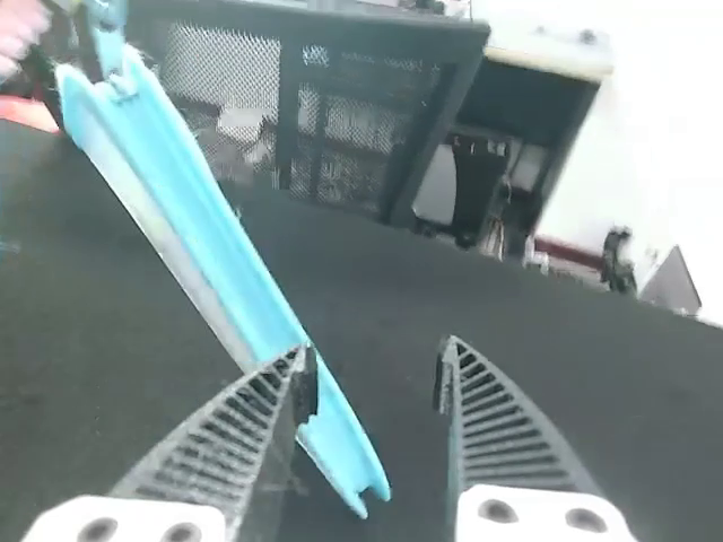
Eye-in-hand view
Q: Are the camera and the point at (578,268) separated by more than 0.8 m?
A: Yes
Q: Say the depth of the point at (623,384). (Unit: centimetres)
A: Approx. 38.2 cm
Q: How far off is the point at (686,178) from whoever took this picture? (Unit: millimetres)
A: Approx. 1342 mm
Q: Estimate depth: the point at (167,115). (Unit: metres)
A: Approx. 0.177 m
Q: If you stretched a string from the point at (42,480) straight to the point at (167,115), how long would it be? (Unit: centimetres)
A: Approx. 21.7 cm
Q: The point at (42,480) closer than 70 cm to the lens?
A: Yes
